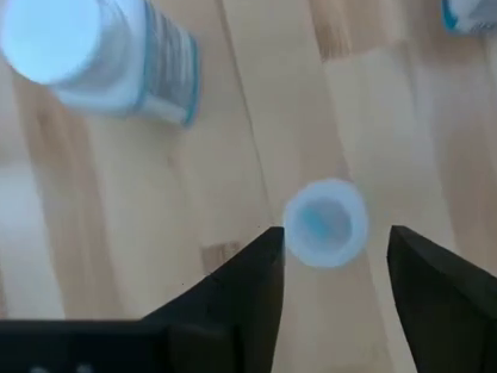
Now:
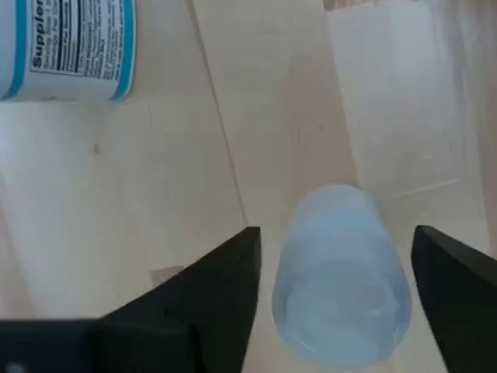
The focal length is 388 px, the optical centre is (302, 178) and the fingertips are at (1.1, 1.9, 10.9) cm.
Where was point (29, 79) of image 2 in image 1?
[147, 101]
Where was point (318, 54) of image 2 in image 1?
[319, 90]
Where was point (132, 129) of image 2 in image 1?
[193, 145]
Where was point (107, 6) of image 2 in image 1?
[185, 64]
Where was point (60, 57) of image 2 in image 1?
[161, 91]
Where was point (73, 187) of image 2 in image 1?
[151, 186]
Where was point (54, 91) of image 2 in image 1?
[157, 111]
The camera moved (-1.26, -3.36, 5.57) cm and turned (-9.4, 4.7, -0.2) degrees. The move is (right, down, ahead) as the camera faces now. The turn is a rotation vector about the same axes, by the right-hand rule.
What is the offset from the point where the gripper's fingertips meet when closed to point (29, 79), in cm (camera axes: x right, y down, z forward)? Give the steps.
Match in image 1: (147, 101)
Lens distortion: small
Without the rotation = (147, 101) rotated by (9.4, -4.7, 0.2) degrees = (100, 27)
Disparity in x = 100 - 29 = 71 px
Pixels from centre = 100 - 302 = -202 px
Depth = (focal length · move right - pixels from centre · move ahead) / disparity = (388 · (-1.26) - (-202) · 5.57) / 71 = (-488.88 - (-1125.14)) / 71 = 636.26 / 71 = 9.0 cm
Right of the camera = (x - centre x) · depth / focal length = (29 - 302) · 9.0 / 388 = -6.3 cm
Down from the camera = (y - centre y) · depth / focal length = (79 - 178) · 9.0 / 388 = -2.3 cm
Offset = (right, down, depth) - fingertips = (-6.3, -2.3, 9.0) - (1.1, 1.9, 10.9) = (-7.4, -4.2, -1.9) cm
Between the fingers? no
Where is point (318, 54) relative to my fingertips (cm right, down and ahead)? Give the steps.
Match in image 1: (319, 90)
Lens distortion: small
Without the rotation = (319, 90) rotated by (9.4, -4.7, 0.2) degrees = (288, 20)
Disparity in y = 20 - 54 = -34 px
Pixels from centre = 20 - 178 = -158 px
Depth = (focal length · move down - pixels from centre · move ahead) / disparity = (388 · (-3.36) - (-158) · 5.57) / (-34) = (-1303.68 - (-880.06)) / (-34) = -423.62 / (-34) = 12.5 cm
Right of the camera = (x - centre x) · depth / focal length = (318 - 302) · 12.5 / 388 = 0.5 cm
Down from the camera = (y - centre y) · depth / focal length = (54 - 178) · 12.5 / 388 = -4.0 cm
Offset = (right, down, depth) - fingertips = (0.5, -4.0, 12.5) - (1.1, 1.9, 10.9) = (-0.6, -5.9, 1.6) cm
Between the fingers? no
